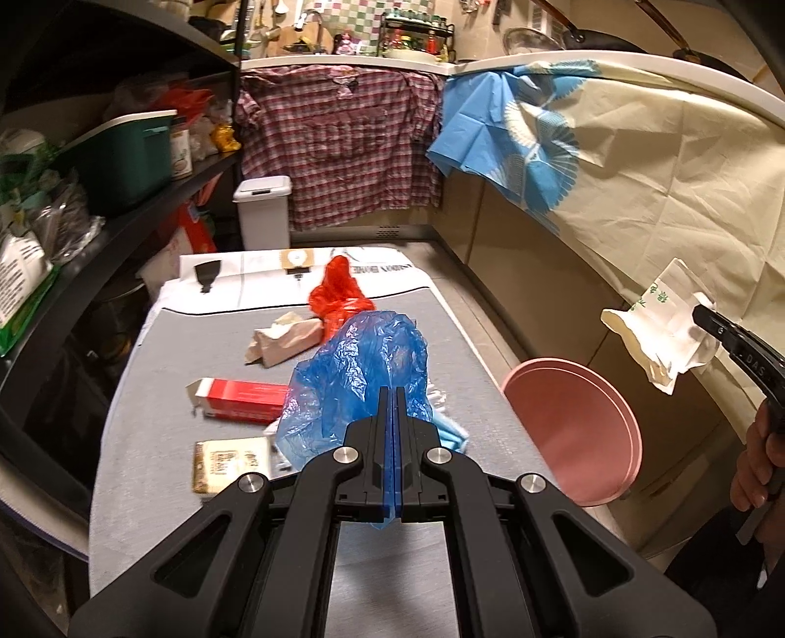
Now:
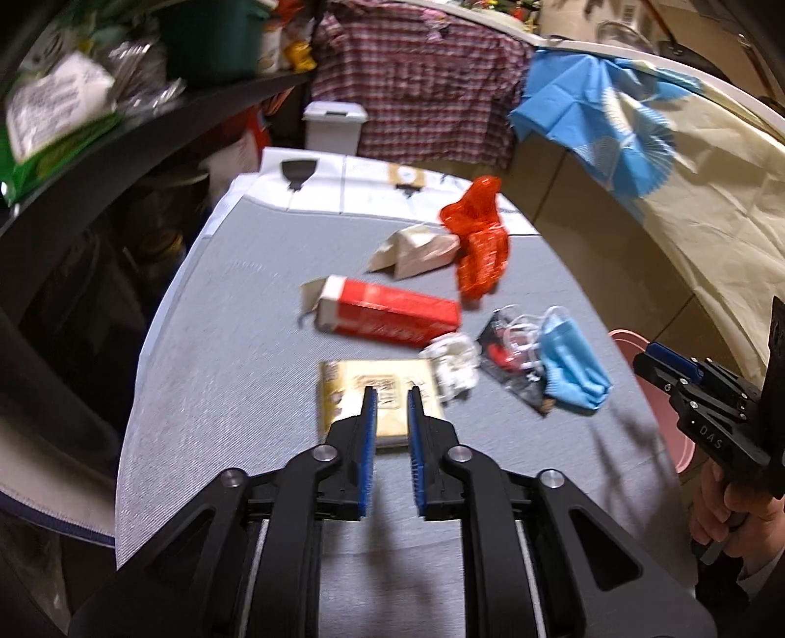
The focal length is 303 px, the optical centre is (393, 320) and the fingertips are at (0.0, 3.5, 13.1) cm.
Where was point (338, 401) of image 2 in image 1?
[200, 468]
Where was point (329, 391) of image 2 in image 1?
[196, 462]
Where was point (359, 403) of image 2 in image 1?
[212, 469]
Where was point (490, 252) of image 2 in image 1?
[337, 332]
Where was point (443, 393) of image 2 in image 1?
[281, 461]
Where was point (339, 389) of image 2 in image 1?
[201, 461]
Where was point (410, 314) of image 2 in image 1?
[254, 402]
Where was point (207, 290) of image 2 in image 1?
[137, 392]
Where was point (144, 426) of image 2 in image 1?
[101, 485]
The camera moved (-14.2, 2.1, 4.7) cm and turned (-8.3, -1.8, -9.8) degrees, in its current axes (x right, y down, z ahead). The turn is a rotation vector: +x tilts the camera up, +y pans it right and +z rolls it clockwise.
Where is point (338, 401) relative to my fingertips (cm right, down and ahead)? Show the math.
Same point in image 1: (200, 468)
Lens distortion: too large to triangulate
Depth by eye ~ 16.5 cm
Right of the camera ~ -3.1 cm
Down from the camera ~ 4.6 cm
From the fingertips = (right, down, depth) - fingertips = (-3.1, 4.6, 16.5) - (0.0, 3.5, 13.1) = (-3.1, 1.1, 3.4) cm
Between the fingers? no
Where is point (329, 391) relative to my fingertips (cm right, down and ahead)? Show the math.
Same point in image 1: (196, 462)
Lens distortion: too large to triangulate
Depth by eye ~ 17.0 cm
Right of the camera ~ -3.7 cm
Down from the camera ~ 4.1 cm
From the fingertips = (right, down, depth) - fingertips = (-3.7, 4.1, 17.0) - (0.0, 3.5, 13.1) = (-3.7, 0.6, 3.9) cm
Between the fingers? no
